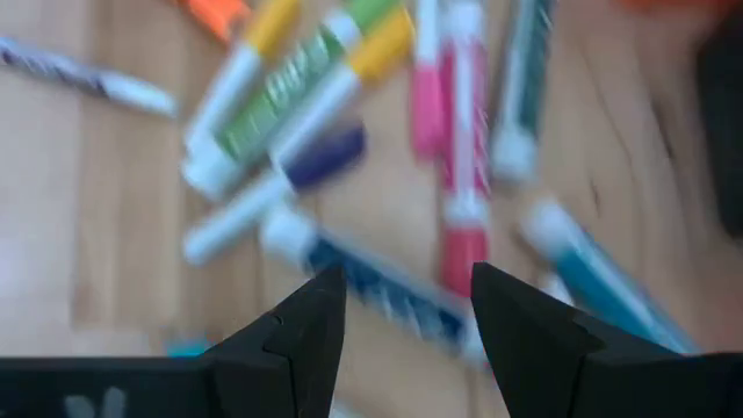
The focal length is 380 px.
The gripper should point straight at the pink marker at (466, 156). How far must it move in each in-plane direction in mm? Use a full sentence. The gripper is lined up with the pink marker at (466, 156) once it moves 25 millimeters to the right and 25 millimeters up.
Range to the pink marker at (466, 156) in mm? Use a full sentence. The pink marker at (466, 156) sits 143 millimeters from the camera.
